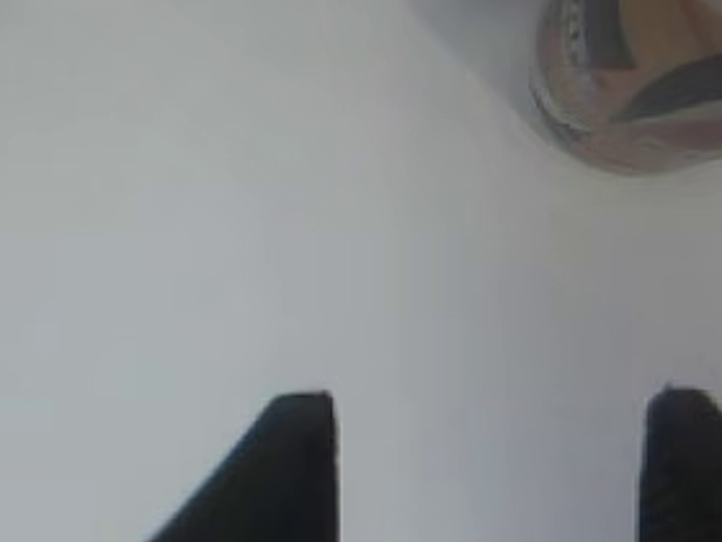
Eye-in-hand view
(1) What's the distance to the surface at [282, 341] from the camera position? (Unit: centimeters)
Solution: That's 33 centimeters.
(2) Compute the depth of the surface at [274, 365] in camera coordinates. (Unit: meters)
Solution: Roughly 0.33 meters.
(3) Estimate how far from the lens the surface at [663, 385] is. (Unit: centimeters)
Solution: Estimated at 34 centimeters.
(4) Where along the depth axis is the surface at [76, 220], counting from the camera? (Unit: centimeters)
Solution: It's roughly 33 centimeters from the lens.
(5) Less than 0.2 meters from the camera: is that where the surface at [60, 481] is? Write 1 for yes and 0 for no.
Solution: 0
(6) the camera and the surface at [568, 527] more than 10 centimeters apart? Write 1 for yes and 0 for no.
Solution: 1
